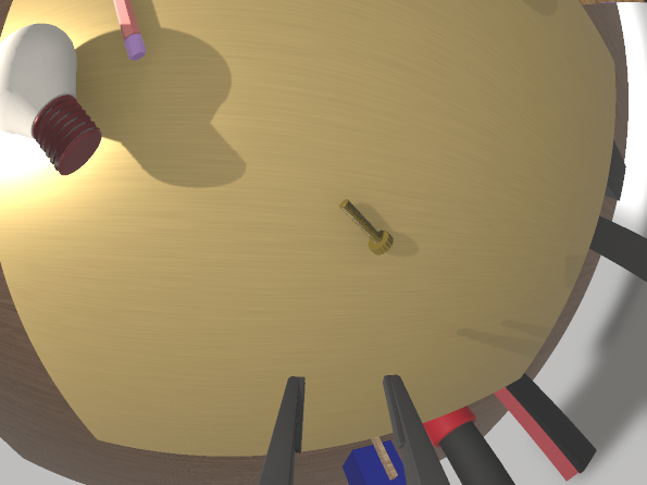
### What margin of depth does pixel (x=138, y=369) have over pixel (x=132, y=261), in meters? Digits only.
0.025

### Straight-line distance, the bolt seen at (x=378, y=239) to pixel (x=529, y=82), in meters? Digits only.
0.191

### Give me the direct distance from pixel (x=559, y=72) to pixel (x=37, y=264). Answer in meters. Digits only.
0.458

